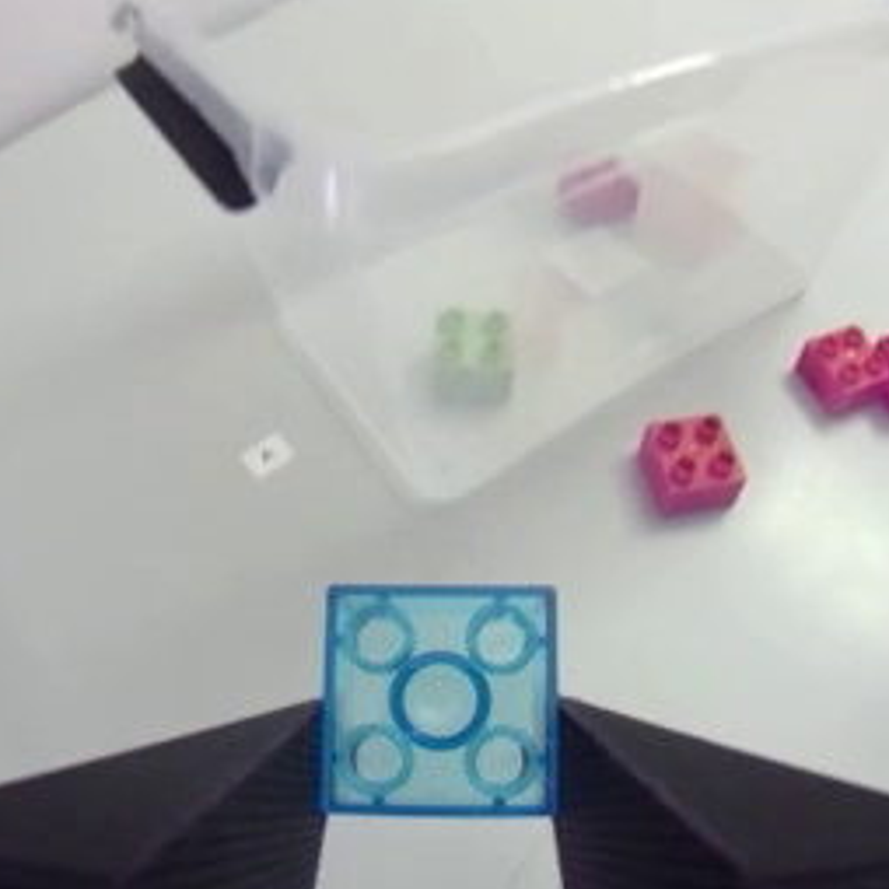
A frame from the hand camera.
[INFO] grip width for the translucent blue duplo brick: 31 millimeters
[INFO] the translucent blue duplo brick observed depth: 103 millimeters
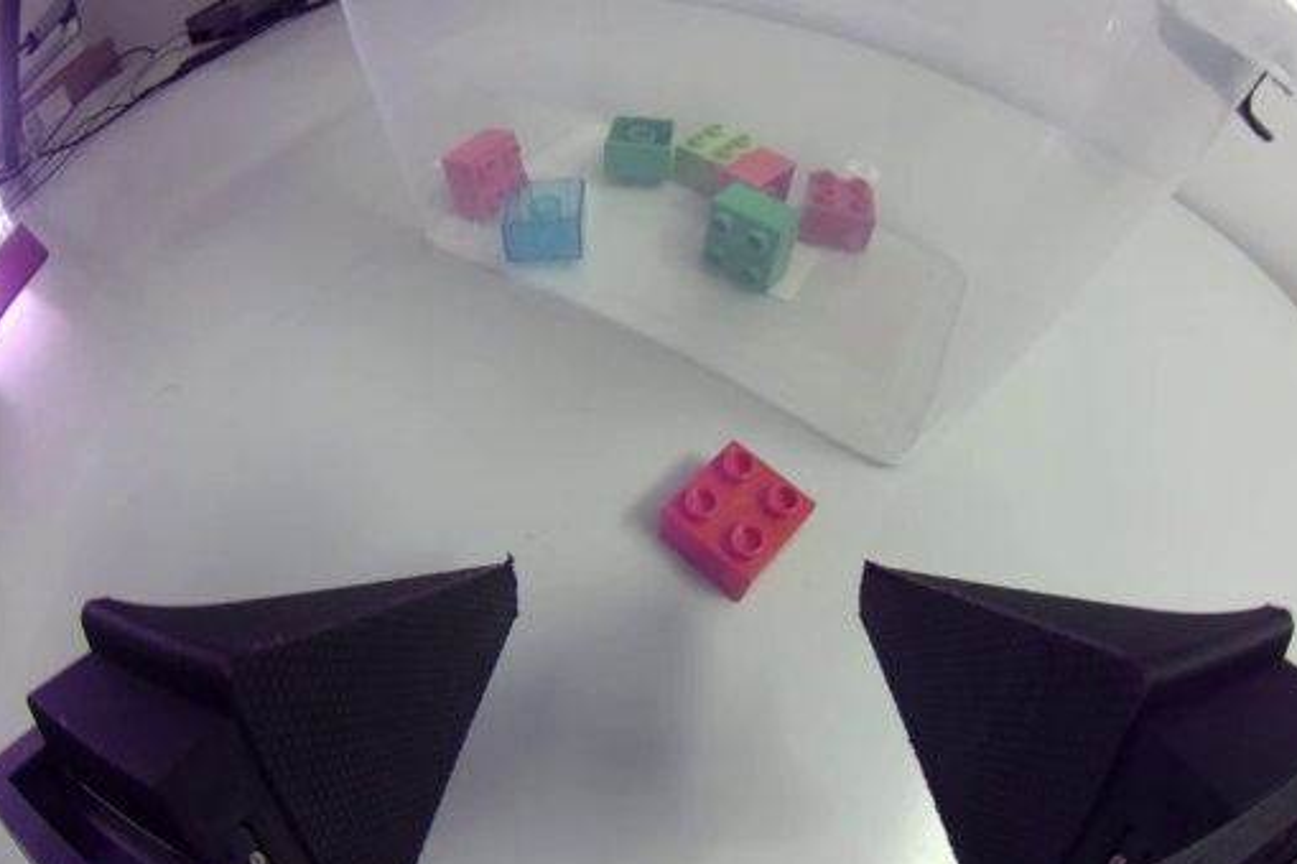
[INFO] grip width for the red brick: 31 millimeters
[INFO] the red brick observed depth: 157 millimeters
